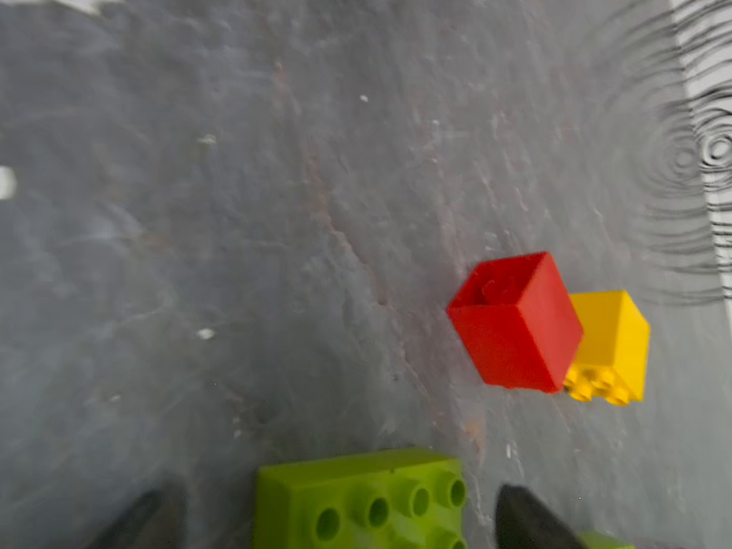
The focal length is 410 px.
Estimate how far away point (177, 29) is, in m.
0.11
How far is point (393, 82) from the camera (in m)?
0.16
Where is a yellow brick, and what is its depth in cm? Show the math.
Location: (610, 349)
Edges: (603, 398), (612, 291)
Size in pixels = sqrt((612 - 603)**2 + (398 - 291)**2) = 107 px
Real size ~ 4.9 cm
Distance = focal length * real size / size in pixels = 410 * 4.9 / 107 = 18.8 cm
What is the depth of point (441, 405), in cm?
16.0
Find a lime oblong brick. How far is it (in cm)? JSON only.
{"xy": [358, 541], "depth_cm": 10.9}
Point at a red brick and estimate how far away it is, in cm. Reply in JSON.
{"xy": [515, 323], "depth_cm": 14.6}
